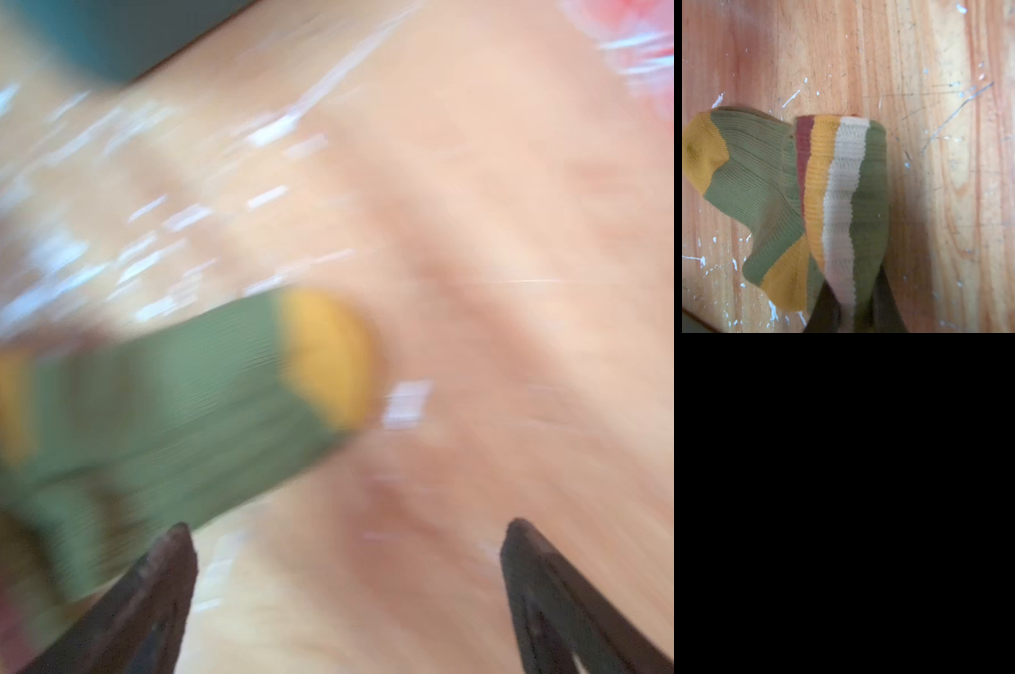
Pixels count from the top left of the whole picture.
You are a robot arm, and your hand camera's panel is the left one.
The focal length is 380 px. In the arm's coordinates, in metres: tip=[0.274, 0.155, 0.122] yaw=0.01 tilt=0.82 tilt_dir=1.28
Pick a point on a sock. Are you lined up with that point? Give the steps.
Sock: pixel (173, 405)
Where the gripper would land, going straight down: (282, 495)
Offset right in the picture ≈ -0.055 m
Offset up in the picture ≈ 0.040 m
Picture right, in the arm's axes = (cos(yaw), sin(yaw)) = (cos(0.01), sin(0.01)) = (1.000, 0.010)
Picture up, in the arm's axes = (-sin(yaw), cos(yaw)) = (-0.010, 1.000)
Move = offset right × picture right + offset up × picture up = -0.055 × (1.000, 0.010) + 0.040 × (-0.010, 1.000) = (-0.055, 0.039) m
New position = tip + move = (0.274, 0.155) + (-0.055, 0.039) = (0.219, 0.194) m
Distance to move = √((-0.055)² + 0.039²) = 0.067 m
Lined up (within 0.02 m)? 0.067 ≥ 0.02, so no
